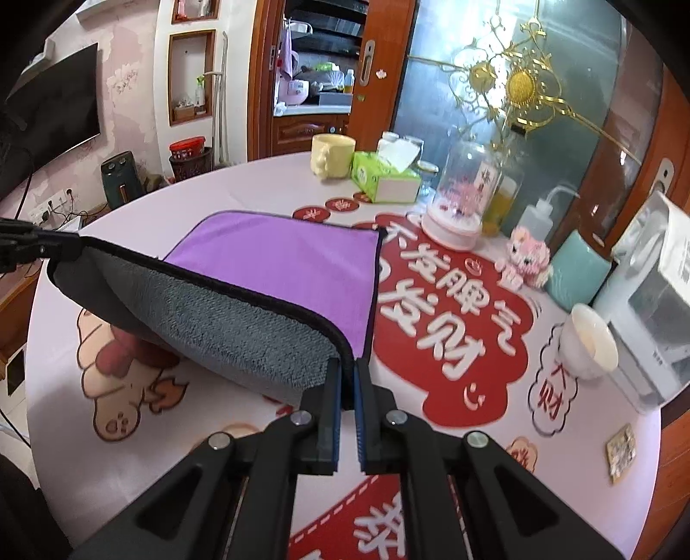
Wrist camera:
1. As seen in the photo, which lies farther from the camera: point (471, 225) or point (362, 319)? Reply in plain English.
Point (471, 225) is further.
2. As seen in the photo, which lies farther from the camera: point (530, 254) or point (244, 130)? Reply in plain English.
Point (244, 130) is further.
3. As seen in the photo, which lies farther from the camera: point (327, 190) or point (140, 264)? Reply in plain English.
Point (327, 190) is further.
